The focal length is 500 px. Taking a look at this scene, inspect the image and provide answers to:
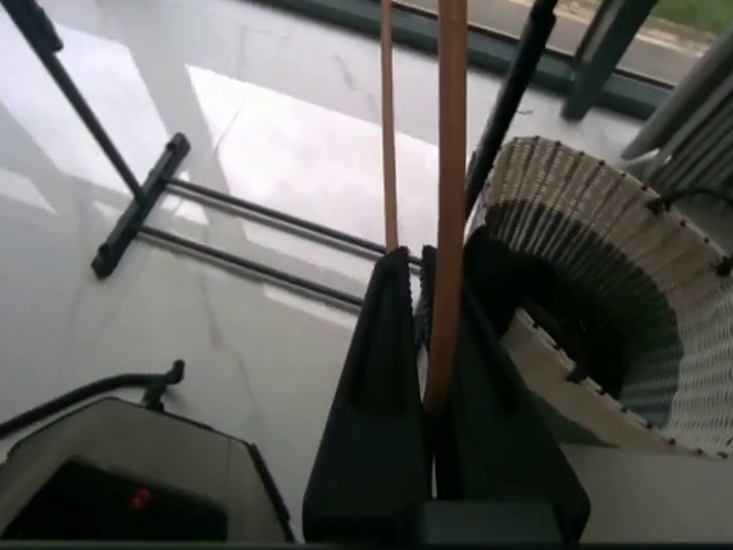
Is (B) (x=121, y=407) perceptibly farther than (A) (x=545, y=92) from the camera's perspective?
No

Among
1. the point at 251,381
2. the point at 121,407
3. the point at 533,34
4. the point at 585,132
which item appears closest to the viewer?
the point at 533,34

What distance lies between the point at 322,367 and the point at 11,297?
69.1 centimetres

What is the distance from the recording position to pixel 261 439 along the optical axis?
1.013 metres

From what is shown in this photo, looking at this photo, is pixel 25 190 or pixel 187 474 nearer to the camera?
pixel 187 474

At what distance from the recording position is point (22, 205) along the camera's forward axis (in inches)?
45.83

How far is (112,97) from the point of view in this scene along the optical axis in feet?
4.231

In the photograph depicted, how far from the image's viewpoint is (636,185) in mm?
768

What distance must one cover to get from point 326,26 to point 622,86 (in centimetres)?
83.6

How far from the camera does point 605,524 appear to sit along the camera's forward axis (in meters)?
0.991

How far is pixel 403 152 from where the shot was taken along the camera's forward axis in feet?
4.201

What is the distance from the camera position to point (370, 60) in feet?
4.520

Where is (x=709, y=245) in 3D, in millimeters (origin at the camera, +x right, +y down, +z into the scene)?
(517, -45, 728)

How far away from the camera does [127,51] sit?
134.7 centimetres

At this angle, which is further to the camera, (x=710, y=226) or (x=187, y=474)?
(x=710, y=226)

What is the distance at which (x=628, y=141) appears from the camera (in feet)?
4.313

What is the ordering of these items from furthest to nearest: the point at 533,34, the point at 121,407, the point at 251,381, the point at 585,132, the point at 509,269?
the point at 585,132 > the point at 251,381 > the point at 121,407 > the point at 509,269 > the point at 533,34

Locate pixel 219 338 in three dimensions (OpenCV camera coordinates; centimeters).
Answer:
(-32.2, 14.0, 108.7)

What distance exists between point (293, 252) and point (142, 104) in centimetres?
58.6

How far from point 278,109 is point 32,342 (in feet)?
2.605

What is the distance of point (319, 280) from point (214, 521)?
1.863 feet

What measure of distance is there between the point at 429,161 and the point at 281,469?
81.4 cm

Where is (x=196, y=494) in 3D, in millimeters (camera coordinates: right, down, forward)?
(-248, 321, 718)
